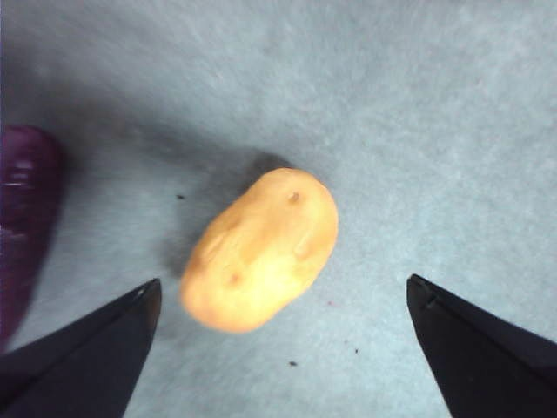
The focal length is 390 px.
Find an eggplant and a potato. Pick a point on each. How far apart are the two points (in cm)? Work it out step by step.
Eggplant: pixel (22, 209), depth ≈ 20.5 cm
Potato: pixel (261, 247), depth ≈ 18.8 cm
Gap in the image plane ≈ 12.6 cm
Depth gap = 20.5 - 18.8 = 1.7 cm
Straight-line distance = √(gap in the image plane² + depth gap²) = √(12.6² + 1.7²) = 12.7 cm
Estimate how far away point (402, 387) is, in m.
0.253
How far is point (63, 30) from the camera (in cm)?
23.4
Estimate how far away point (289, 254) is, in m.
0.189
